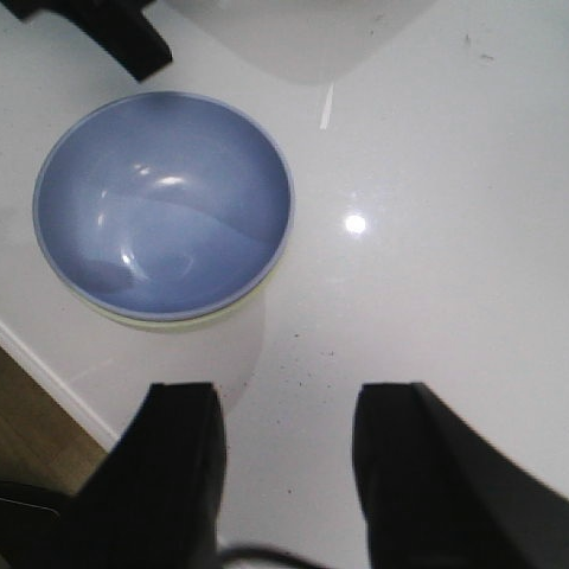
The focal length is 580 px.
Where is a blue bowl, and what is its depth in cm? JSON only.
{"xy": [164, 195], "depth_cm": 36.8}
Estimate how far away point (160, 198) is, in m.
0.37
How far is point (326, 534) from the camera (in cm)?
30.7
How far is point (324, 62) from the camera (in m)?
0.46
